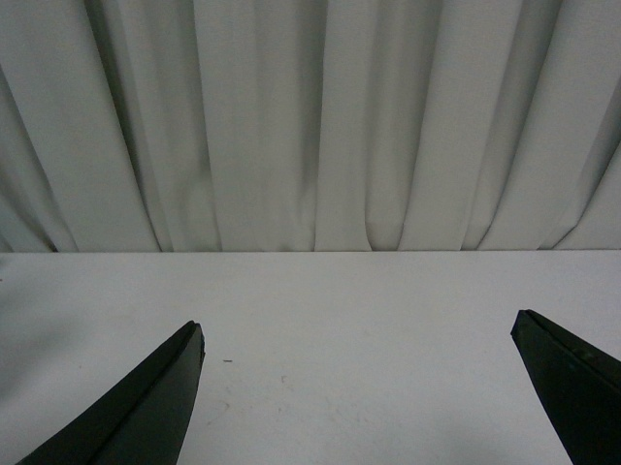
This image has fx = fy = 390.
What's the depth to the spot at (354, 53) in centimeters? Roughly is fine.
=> 42 cm
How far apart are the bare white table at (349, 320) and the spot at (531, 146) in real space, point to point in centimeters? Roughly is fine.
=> 31 cm
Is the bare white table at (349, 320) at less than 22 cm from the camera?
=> No
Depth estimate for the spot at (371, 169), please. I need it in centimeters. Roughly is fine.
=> 52 cm
